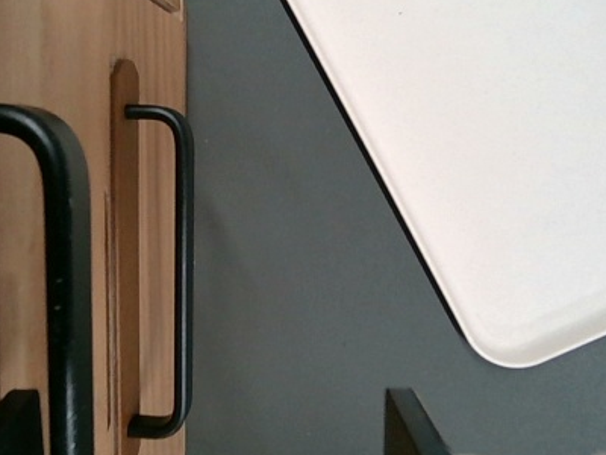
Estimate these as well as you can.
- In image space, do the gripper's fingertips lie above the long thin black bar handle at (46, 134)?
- No.
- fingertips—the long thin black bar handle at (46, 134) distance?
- 8.0cm in a straight line.
